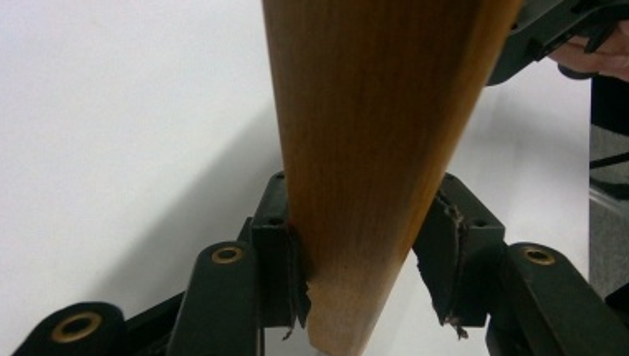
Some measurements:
Q1. Can you see whether point [469, 290] or point [573, 91] is farther from the camera? Format: JSON
A1. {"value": "point [573, 91]"}

Q2. Can you see whether point [250, 144] or point [508, 149] is farther from the camera? Format: JSON
A2. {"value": "point [508, 149]"}

Q3. Can you see whether point [257, 120] or point [619, 14] is farther from the camera? Format: JSON
A3. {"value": "point [257, 120]"}

Q4. Point [257, 120] is how far from point [502, 144]? In cm, please. Format: JSON
A4. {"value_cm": 18.2}

Q5. Distance of point [502, 144] from the lens? In cm, please. Format: JSON
A5. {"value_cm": 26.6}

Q6. Find the distance between point [250, 144] and point [508, 149]. In cm, please. Format: JSON
A6. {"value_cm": 19.0}

